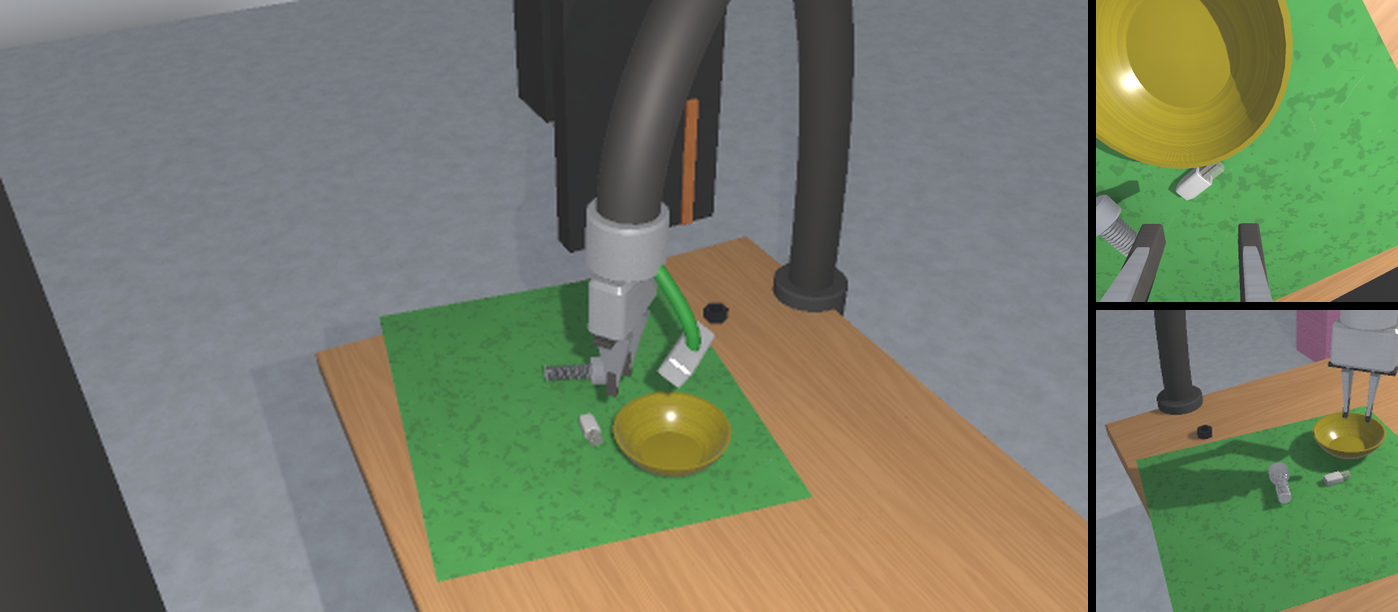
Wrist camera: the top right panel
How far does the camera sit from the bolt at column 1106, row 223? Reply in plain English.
The bolt at column 1106, row 223 appears at a camera distance of 16.4 cm.
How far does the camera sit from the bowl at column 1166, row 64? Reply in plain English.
The bowl at column 1166, row 64 appears at a camera distance of 13.2 cm.
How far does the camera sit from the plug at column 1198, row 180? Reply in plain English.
The plug at column 1198, row 180 appears at a camera distance of 16.4 cm.
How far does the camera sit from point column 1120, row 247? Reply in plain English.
Point column 1120, row 247 appears at a camera distance of 18.0 cm.
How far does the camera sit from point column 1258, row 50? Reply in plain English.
Point column 1258, row 50 appears at a camera distance of 12.1 cm.
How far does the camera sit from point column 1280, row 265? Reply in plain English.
Point column 1280, row 265 appears at a camera distance of 23.8 cm.
